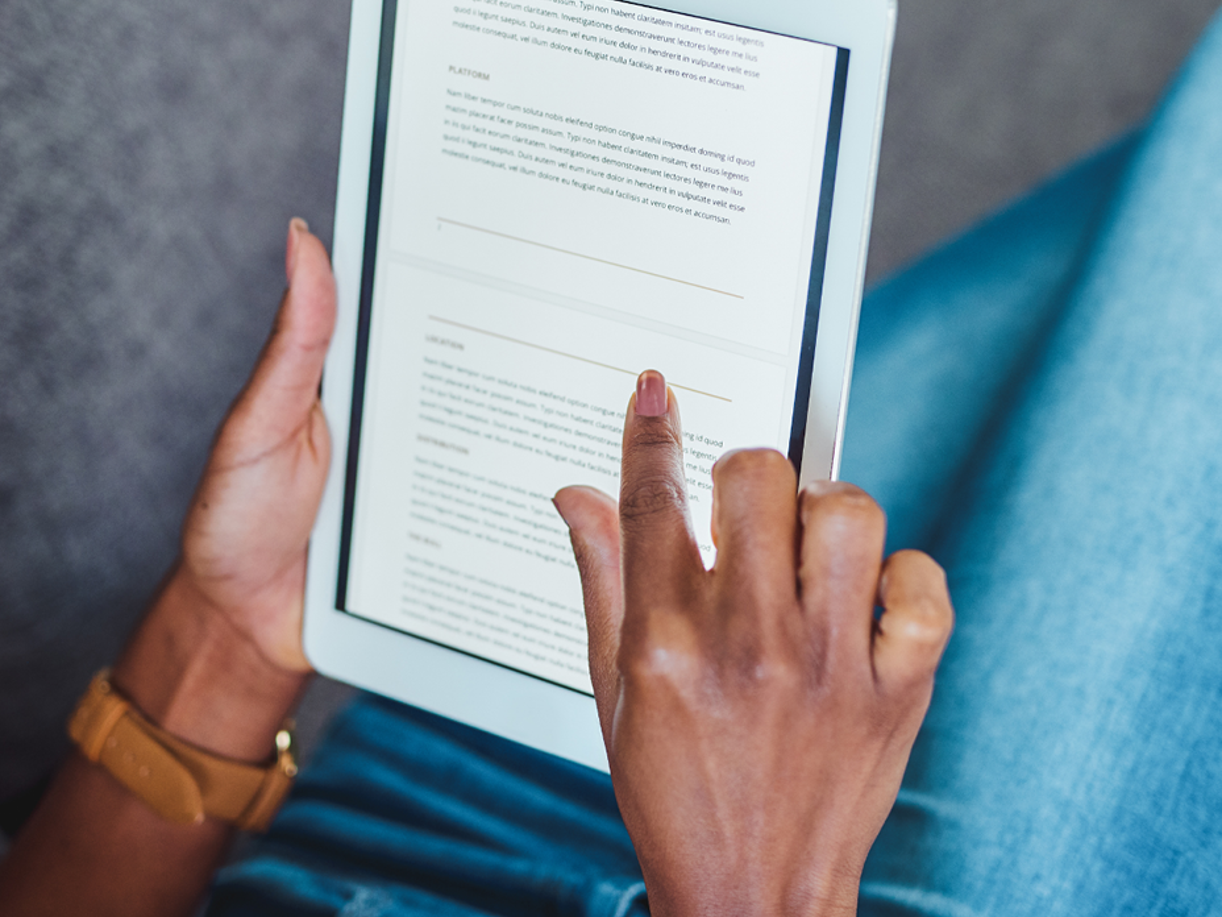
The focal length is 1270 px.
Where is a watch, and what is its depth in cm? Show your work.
Pixel: (178, 763)
Endpoints: (69, 721), (278, 806)
Apparent size = sqrt((278 - 69)**2 + (806 - 721)**2) = 226 px
Real size ~ 7.7 cm
Depth = focal length * real size / apparent size = 1270 * 7.7 / 226 = 43.3 cm
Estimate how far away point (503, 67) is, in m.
0.35
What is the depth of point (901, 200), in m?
0.62
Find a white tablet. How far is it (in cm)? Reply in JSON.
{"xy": [569, 265], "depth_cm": 35.4}
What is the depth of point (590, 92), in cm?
33.9
